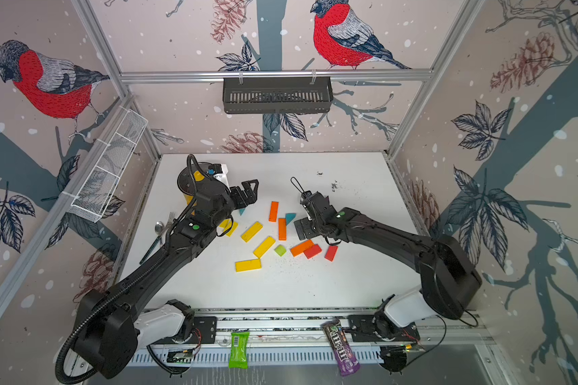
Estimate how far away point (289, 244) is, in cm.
92.7
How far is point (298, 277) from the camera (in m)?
0.85
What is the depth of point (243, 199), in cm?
68.9
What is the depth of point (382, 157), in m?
1.22
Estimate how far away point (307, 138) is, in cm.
121.8
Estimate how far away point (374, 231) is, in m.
0.55
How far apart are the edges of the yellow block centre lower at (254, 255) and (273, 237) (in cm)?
9.6
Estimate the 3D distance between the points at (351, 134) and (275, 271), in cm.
74.5
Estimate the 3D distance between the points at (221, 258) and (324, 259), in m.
0.38
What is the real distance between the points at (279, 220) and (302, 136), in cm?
45.6
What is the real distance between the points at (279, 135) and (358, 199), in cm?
46.8
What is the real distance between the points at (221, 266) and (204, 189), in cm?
40.6
